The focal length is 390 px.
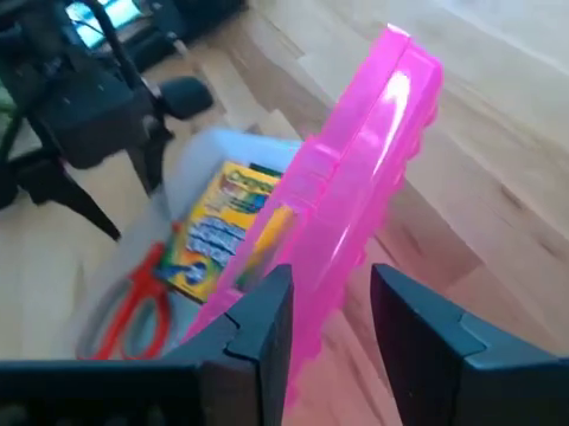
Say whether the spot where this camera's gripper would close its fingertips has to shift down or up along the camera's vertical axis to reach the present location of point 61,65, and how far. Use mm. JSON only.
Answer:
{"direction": "up", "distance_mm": 105}

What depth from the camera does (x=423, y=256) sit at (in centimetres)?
23.7

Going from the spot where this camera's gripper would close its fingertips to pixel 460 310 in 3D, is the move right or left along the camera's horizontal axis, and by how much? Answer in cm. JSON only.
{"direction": "right", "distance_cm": 2.0}

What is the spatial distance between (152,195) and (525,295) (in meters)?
0.285

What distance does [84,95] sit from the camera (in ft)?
0.717

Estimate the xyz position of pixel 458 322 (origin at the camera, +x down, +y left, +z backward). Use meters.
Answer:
(0.020, -0.031, -0.068)

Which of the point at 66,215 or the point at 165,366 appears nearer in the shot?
the point at 165,366

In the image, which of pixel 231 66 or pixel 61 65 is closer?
pixel 61 65

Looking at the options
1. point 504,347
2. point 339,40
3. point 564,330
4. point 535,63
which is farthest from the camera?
point 339,40

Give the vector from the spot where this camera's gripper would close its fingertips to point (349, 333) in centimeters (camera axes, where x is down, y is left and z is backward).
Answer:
(5.4, -2.5, -12.3)

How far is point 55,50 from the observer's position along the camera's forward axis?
8.67 inches

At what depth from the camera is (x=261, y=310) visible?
75 millimetres

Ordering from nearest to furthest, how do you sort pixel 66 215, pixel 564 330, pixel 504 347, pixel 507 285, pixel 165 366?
pixel 165 366
pixel 504 347
pixel 564 330
pixel 507 285
pixel 66 215

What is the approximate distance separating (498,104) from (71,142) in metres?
0.286

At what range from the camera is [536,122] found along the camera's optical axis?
0.254 metres

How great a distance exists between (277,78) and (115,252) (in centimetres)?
23.2

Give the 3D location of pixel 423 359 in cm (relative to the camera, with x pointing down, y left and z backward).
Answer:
(2.7, -2.6, -6.9)

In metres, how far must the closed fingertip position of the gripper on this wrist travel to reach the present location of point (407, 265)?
0.145

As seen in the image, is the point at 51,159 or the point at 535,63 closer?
the point at 51,159

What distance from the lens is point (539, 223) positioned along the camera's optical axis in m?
0.220

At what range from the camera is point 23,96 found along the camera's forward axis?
8.70 inches

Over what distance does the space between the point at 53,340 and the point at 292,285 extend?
328 millimetres

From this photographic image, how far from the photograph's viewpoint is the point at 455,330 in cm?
6.5

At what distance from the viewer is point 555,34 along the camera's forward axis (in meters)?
0.284

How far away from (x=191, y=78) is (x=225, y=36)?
0.213 metres

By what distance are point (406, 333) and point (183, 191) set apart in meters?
0.260

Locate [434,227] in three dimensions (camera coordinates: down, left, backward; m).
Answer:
(0.010, -0.097, -0.244)
